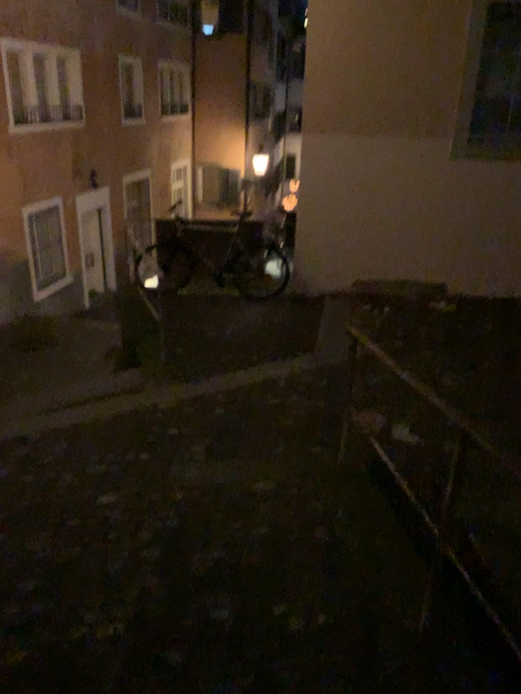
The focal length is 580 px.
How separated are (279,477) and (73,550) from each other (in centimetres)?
111

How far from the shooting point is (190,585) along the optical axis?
2131 mm

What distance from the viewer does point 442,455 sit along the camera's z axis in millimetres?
3617

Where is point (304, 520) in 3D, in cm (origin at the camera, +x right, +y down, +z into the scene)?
(20, 80, 257)

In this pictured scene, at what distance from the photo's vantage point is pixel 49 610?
6.58 feet

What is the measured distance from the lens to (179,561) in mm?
2291

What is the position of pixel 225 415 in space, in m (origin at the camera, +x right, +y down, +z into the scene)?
(-0.24, 0.52, 4.04)

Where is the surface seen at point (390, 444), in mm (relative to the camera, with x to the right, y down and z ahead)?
(856, 686, 3787)

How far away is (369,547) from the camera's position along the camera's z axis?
92.7 inches

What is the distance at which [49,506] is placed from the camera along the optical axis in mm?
2799

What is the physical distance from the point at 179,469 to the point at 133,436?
2.00 ft

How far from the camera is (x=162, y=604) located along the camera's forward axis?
200 cm

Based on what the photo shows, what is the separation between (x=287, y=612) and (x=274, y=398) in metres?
2.41

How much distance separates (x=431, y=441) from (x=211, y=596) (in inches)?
84.4

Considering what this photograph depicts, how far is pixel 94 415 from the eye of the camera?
411cm

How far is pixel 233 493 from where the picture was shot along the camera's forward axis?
114 inches
